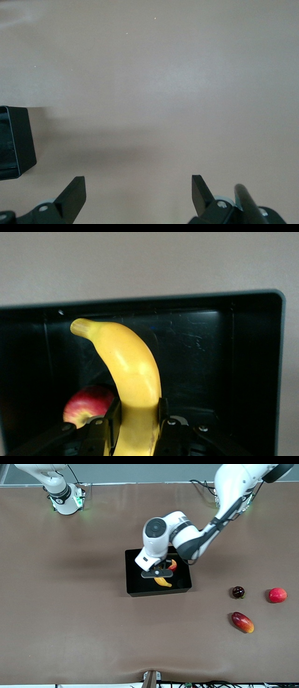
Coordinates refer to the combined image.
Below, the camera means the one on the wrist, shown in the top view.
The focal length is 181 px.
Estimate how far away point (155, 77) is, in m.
0.657
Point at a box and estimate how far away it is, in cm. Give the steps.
Location: (16, 143)
Edges: (18, 107), (18, 177)
Apparent size = 177 - 107 = 70 px
Physical size ≈ 24.0 cm
Distance from the camera = focal length × physical size / apparent size = 181 × 24.0 / 70 = 62.1 cm
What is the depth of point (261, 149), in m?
0.665
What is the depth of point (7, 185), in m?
0.708
